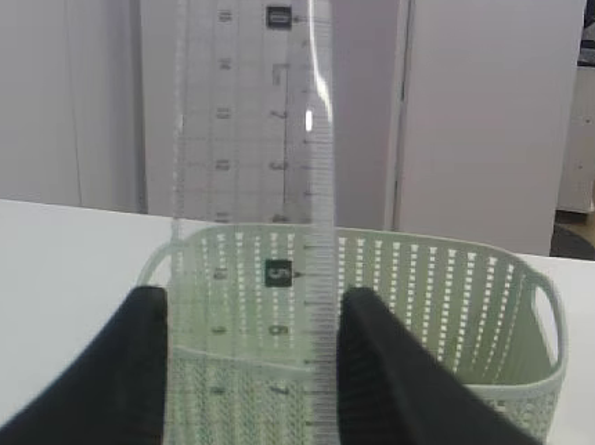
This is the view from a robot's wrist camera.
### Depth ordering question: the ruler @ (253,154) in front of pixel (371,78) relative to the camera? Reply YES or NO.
YES

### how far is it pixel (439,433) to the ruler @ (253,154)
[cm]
Best guess: 6.5 cm.

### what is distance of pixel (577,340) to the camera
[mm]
It's about 529 mm away.

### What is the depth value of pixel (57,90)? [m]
Roughly 1.392 m from the viewpoint.

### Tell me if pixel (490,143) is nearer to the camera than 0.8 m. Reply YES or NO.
NO

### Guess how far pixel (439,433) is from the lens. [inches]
Approximately 3.1 in.

